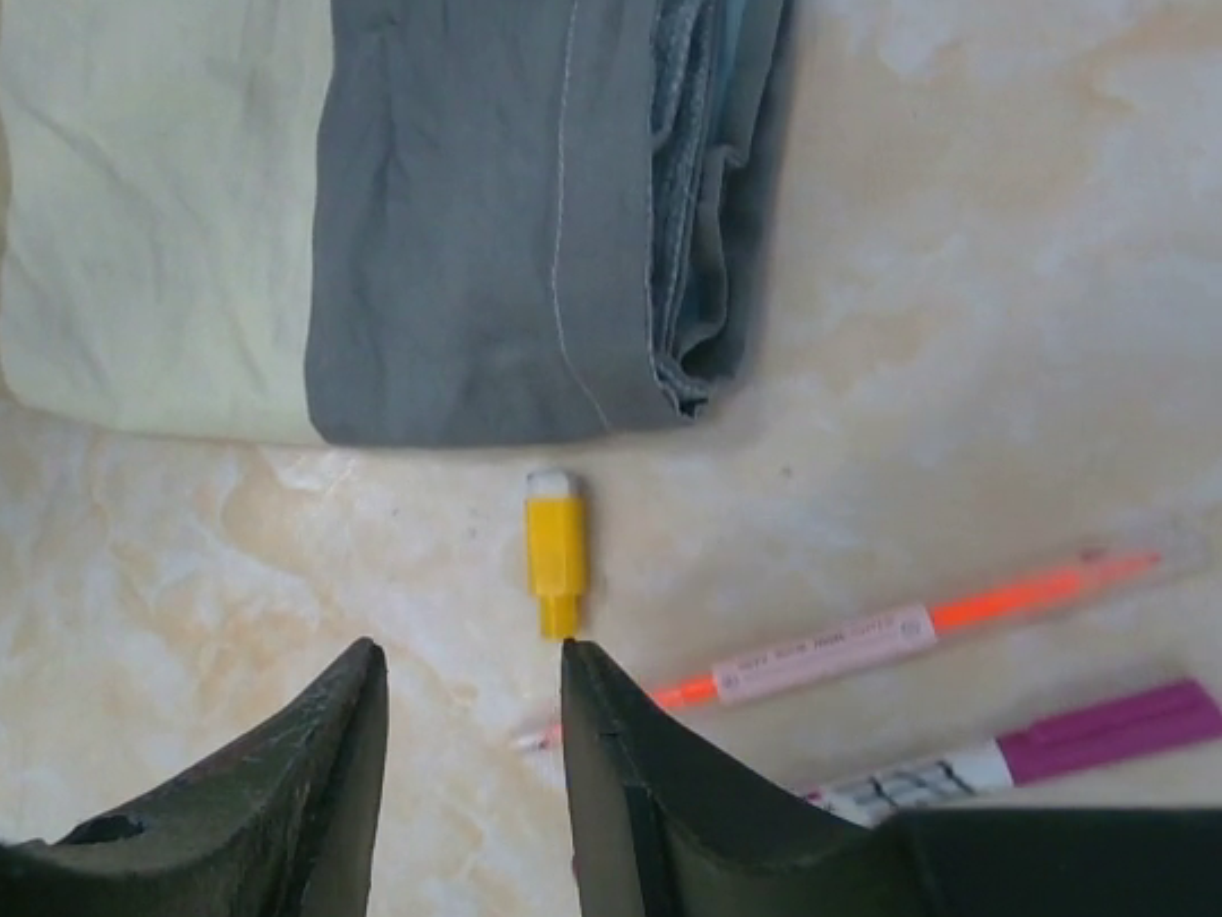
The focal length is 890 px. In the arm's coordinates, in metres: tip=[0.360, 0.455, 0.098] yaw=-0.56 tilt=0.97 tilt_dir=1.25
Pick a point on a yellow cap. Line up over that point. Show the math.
Yellow cap: pixel (553, 553)
Going straight down, the gripper lands at: (583, 620)
Error right in the image ≈ -0.005 m
Error up in the image ≈ 0.016 m
Image right, in the arm's axes = (cos(yaw), sin(yaw)) = (cos(-0.56), sin(-0.56)) = (0.847, -0.531)
Image up, in the arm's axes = (-sin(yaw), cos(yaw)) = (0.531, 0.847)
Move = error right × image right + error up × image up = -0.005 × (0.847, -0.531) + 0.016 × (0.531, 0.847) = (0.004, 0.016) m
Target = tip + move = (0.360, 0.455) + (0.004, 0.016) = (0.364, 0.471) m
Distance to move = √(0.004² + 0.016²) = 0.016 m
Lined up already (within 0.02 m)? 0.016 < 0.02, so yes
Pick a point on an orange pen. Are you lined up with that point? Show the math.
Orange pen: pixel (840, 644)
Going straight down, the gripper lands at: (583, 620)
Error right in the image ≈ 0.060 m
Error up in the image ≈ -0.004 m
Image right, in the arm's axes = (cos(yaw), sin(yaw)) = (cos(-0.56), sin(-0.56)) = (0.847, -0.531)
Image up, in the arm's axes = (-sin(yaw), cos(yaw)) = (0.531, 0.847)
Move = error right × image right + error up × image up = 0.060 × (0.847, -0.531) + (-0.004) × (0.531, 0.847) = (0.049, -0.035) m
Target = tip + move = (0.360, 0.455) + (0.049, -0.035) = (0.409, 0.420) m
Distance to move = √(0.049² + (-0.035)²) = 0.060 m
Lined up (within 0.02 m)? 0.060 ≥ 0.02, so no
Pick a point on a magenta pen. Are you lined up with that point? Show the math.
Magenta pen: pixel (1098, 727)
Going straight down, the gripper lands at: (583, 620)
Error right in the image ≈ 0.109 m
Error up in the image ≈ -0.019 m
Image right, in the arm's axes = (cos(yaw), sin(yaw)) = (cos(-0.56), sin(-0.56)) = (0.847, -0.531)
Image up, in the arm's axes = (-sin(yaw), cos(yaw)) = (0.531, 0.847)
Move = error right × image right + error up × image up = 0.109 × (0.847, -0.531) + (-0.019) × (0.531, 0.847) = (0.082, -0.074) m
Target = tip + move = (0.360, 0.455) + (0.082, -0.074) = (0.442, 0.381) m
Distance to move = √(0.082² + (-0.074)²) = 0.110 m
Lined up (within 0.02 m)? 0.110 ≥ 0.02, so no
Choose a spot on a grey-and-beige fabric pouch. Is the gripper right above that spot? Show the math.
Grey-and-beige fabric pouch: pixel (342, 200)
Going straight down, the gripper lands at: (583, 620)
Error right in the image ≈ -0.055 m
Error up in the image ≈ 0.103 m
Image right, in the arm's axes = (cos(yaw), sin(yaw)) = (cos(-0.56), sin(-0.56)) = (0.847, -0.531)
Image up, in the arm's axes = (-sin(yaw), cos(yaw)) = (0.531, 0.847)
Move = error right × image right + error up × image up = -0.055 × (0.847, -0.531) + 0.103 × (0.531, 0.847) = (0.008, 0.116) m
Target = tip + move = (0.360, 0.455) + (0.008, 0.116) = (0.368, 0.571) m
Distance to move = √(0.008² + 0.116²) = 0.116 m
Lined up (within 0.02 m)? 0.116 ≥ 0.02, so no
